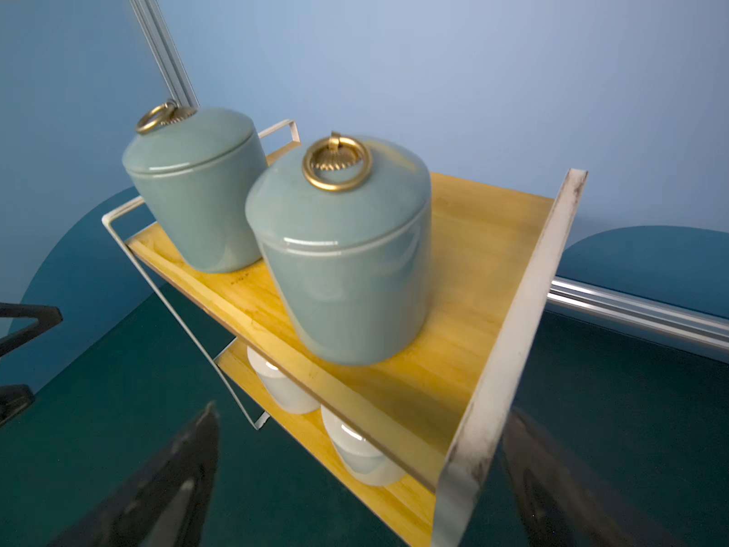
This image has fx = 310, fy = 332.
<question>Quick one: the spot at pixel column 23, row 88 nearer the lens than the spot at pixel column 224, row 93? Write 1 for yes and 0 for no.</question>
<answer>1</answer>
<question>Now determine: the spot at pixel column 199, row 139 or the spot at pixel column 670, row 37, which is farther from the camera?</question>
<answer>Between the spot at pixel column 199, row 139 and the spot at pixel column 670, row 37, the more distant from the lens is the spot at pixel column 670, row 37.</answer>
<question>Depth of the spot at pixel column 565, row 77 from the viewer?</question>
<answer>The range from the camera to the spot at pixel column 565, row 77 is 36.3 cm.</answer>
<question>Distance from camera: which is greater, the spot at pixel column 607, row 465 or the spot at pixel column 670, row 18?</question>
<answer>Comparing how far the spot at pixel column 607, row 465 and the spot at pixel column 670, row 18 are from the camera, the farther is the spot at pixel column 607, row 465.</answer>
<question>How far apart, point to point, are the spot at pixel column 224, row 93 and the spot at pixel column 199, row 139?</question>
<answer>The segment joining the spot at pixel column 224, row 93 and the spot at pixel column 199, row 139 has a length of 56.3 cm.</answer>
